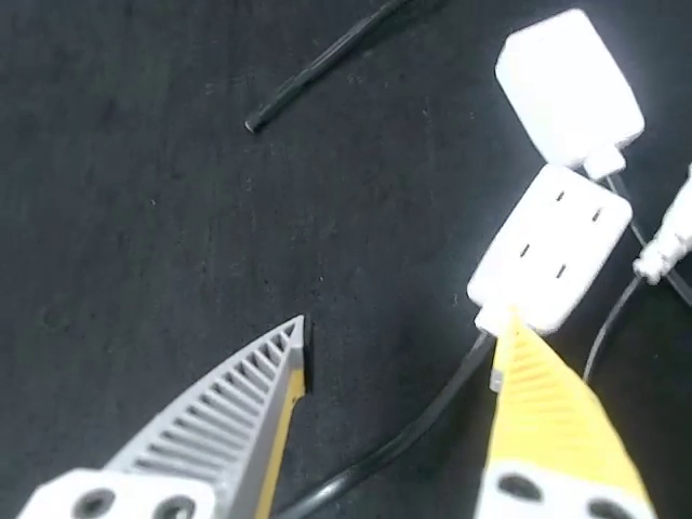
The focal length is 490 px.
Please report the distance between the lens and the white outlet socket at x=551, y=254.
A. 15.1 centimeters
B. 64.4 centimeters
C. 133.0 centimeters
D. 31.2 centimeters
A.
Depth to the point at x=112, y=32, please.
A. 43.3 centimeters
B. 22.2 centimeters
B.
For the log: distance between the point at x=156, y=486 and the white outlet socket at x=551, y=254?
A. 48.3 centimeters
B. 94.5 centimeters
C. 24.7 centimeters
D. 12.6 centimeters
D.
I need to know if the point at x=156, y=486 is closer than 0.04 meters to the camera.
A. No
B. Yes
A.
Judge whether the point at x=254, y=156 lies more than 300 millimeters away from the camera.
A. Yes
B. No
B.
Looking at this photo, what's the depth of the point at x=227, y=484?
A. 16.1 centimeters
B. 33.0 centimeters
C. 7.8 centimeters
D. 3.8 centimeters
C.
